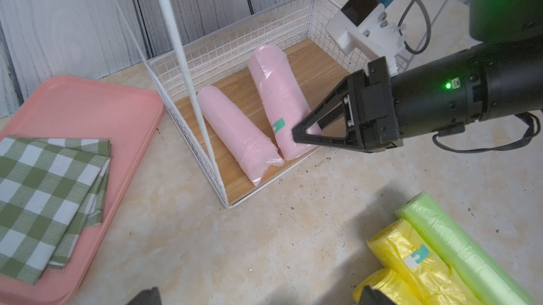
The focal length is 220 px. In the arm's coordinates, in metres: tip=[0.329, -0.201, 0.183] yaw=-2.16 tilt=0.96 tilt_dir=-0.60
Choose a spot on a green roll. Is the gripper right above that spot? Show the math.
Green roll: pixel (493, 286)
Spot straight below the gripper: (251, 297)
Error right in the picture ~ 0.235 m
Error up in the picture ~ 0.009 m
Picture right, in the arm's axes = (cos(yaw), sin(yaw)) = (cos(-2.16), sin(-2.16)) = (-0.556, -0.831)
Picture up, in the arm's axes = (-sin(yaw), cos(yaw)) = (0.831, -0.556)
Move = error right * picture right + error up * picture up = 0.235 * (-0.556, -0.831) + 0.009 * (0.831, -0.556) = (-0.123, -0.200) m
Target = tip + move = (0.329, -0.201) + (-0.123, -0.200) = (0.206, -0.401) m
Distance to move = sqrt((-0.123)**2 + (-0.200)**2) = 0.235 m
Lined up (within 0.02 m)? 0.235 >= 0.02, so no
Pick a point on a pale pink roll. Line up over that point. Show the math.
Pale pink roll: pixel (251, 147)
Spot straight below the gripper: (251, 297)
Error right in the picture ~ 0.000 m
Error up in the picture ~ 0.148 m
Picture right, in the arm's axes = (cos(yaw), sin(yaw)) = (cos(-2.16), sin(-2.16)) = (-0.556, -0.831)
Picture up, in the arm's axes = (-sin(yaw), cos(yaw)) = (0.831, -0.556)
Move = error right * picture right + error up * picture up = 0.000 * (-0.556, -0.831) + 0.148 * (0.831, -0.556) = (0.123, -0.082) m
Target = tip + move = (0.329, -0.201) + (0.123, -0.082) = (0.452, -0.283) m
Distance to move = sqrt(0.123**2 + (-0.082)**2) = 0.148 m
Lined up before moving (within 0.02 m)? 0.148 >= 0.02, so no
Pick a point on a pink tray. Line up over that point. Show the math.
Pink tray: pixel (73, 107)
Spot straight below the gripper: (251, 297)
Error right in the picture ~ -0.283 m
Error up in the picture ~ 0.250 m
Picture right, in the arm's axes = (cos(yaw), sin(yaw)) = (cos(-2.16), sin(-2.16)) = (-0.556, -0.831)
Picture up, in the arm's axes = (-sin(yaw), cos(yaw)) = (0.831, -0.556)
Move = error right * picture right + error up * picture up = -0.283 * (-0.556, -0.831) + 0.250 * (0.831, -0.556) = (0.365, 0.096) m
Target = tip + move = (0.329, -0.201) + (0.365, 0.096) = (0.694, -0.105) m
Distance to move = sqrt(0.365**2 + 0.096**2) = 0.377 m
Lined up before moving (within 0.02 m)? 0.377 >= 0.02, so no
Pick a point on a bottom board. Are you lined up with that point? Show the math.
Bottom board: pixel (316, 69)
Spot straight below the gripper: (251, 297)
Error right in the picture ~ 0.112 m
Error up in the picture ~ 0.325 m
Picture right, in the arm's axes = (cos(yaw), sin(yaw)) = (cos(-2.16), sin(-2.16)) = (-0.556, -0.831)
Picture up, in the arm's axes = (-sin(yaw), cos(yaw)) = (0.831, -0.556)
Move = error right * picture right + error up * picture up = 0.112 * (-0.556, -0.831) + 0.325 * (0.831, -0.556) = (0.208, -0.274) m
Target = tip + move = (0.329, -0.201) + (0.208, -0.274) = (0.537, -0.475) m
Distance to move = sqrt(0.208**2 + (-0.274)**2) = 0.344 m
Lined up (within 0.02 m)? 0.344 >= 0.02, so no
